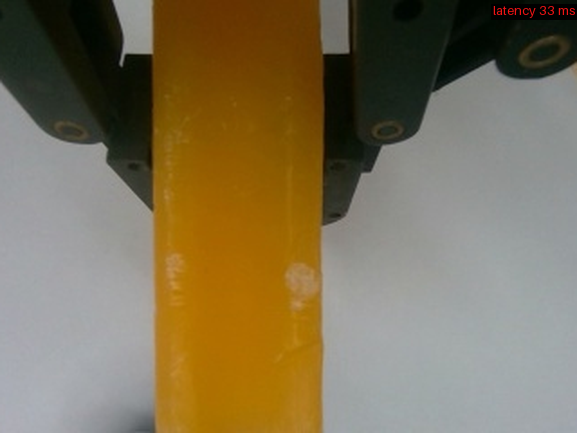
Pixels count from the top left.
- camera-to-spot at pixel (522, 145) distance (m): 0.182
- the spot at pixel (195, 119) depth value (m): 0.071
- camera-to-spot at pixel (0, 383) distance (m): 0.225
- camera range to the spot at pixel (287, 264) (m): 0.072
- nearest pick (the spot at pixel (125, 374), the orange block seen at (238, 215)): orange block seen at (238, 215)
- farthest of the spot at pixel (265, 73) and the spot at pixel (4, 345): spot at pixel (4, 345)
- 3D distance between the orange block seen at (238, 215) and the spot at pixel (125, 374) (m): 0.191
